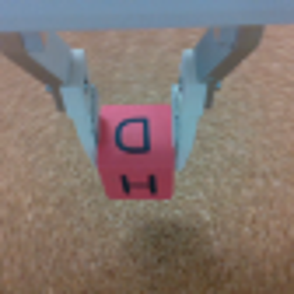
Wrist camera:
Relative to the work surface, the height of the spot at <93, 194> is 0 cm.
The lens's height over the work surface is 24 cm.
